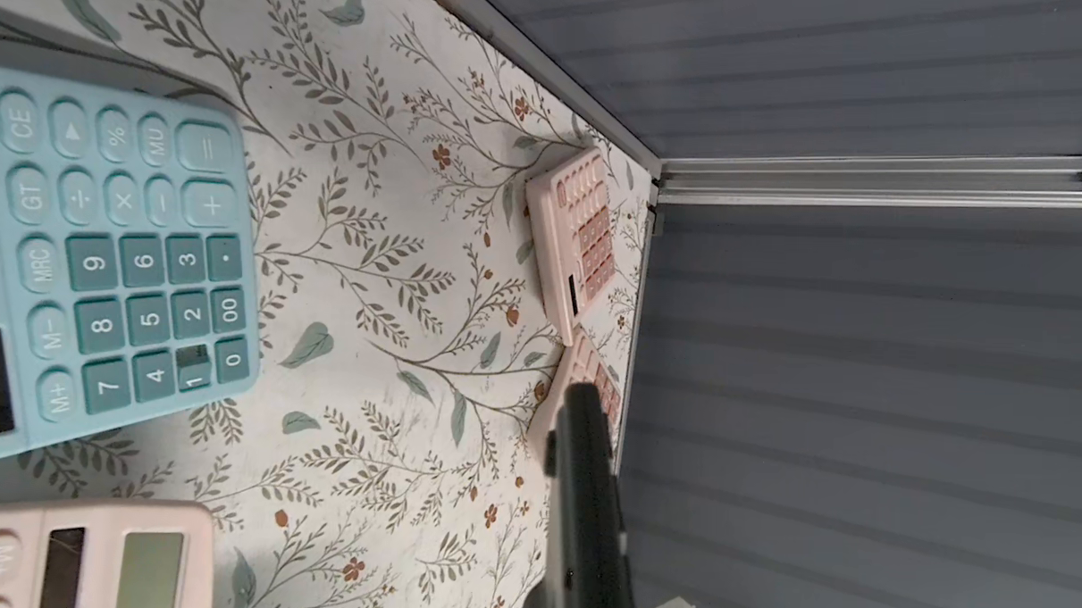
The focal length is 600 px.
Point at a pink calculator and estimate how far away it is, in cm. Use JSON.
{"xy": [569, 195], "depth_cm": 47.7}
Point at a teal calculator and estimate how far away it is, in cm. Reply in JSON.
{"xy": [9, 270], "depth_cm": 20.1}
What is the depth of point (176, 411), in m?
0.271
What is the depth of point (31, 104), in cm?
20.2
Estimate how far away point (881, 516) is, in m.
0.614
